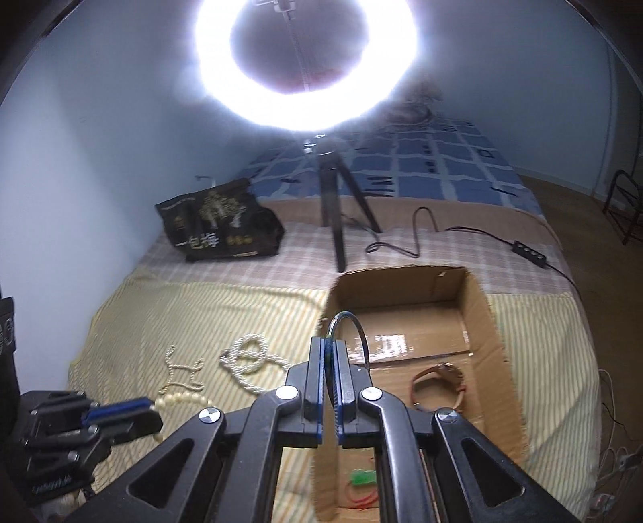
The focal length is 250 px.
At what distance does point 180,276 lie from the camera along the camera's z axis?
0.453m

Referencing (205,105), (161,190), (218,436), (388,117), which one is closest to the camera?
(218,436)

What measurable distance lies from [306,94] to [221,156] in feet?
2.255

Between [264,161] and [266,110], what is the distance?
690 millimetres

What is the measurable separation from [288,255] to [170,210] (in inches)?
10.01

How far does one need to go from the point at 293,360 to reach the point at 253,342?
0.066m

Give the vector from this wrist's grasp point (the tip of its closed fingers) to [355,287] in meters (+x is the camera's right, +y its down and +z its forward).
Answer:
(0.037, -0.027, 0.163)

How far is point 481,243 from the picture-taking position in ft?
1.180

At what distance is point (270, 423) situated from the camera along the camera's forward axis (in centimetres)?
6.5

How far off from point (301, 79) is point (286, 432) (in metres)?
0.335

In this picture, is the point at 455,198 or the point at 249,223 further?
the point at 455,198

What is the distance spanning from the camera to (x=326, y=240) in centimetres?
43.9

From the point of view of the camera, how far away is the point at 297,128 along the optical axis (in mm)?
279

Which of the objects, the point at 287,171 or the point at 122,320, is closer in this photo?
the point at 122,320

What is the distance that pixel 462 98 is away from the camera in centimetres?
98.0

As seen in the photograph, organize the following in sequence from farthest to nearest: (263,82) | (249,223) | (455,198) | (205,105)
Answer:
(205,105), (455,198), (249,223), (263,82)

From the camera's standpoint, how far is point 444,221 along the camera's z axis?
0.415 metres

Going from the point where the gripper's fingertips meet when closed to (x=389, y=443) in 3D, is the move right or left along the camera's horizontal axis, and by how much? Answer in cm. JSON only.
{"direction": "right", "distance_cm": 1.8}

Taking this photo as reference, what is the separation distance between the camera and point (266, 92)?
244 mm

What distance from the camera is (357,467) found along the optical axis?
0.186m

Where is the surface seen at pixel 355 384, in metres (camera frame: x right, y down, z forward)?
(0.012, 0.040, 0.088)

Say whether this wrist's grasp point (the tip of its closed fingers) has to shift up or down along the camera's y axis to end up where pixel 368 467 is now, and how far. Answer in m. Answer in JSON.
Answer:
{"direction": "down", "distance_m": 0.143}

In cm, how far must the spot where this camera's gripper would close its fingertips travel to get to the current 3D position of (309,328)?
19.0

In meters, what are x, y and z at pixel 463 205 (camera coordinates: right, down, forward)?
(0.293, -0.155, 0.441)

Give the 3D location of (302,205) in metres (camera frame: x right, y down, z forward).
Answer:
(-0.045, -0.167, 0.538)

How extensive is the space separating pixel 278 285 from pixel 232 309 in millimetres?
82

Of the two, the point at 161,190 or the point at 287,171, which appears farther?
the point at 287,171
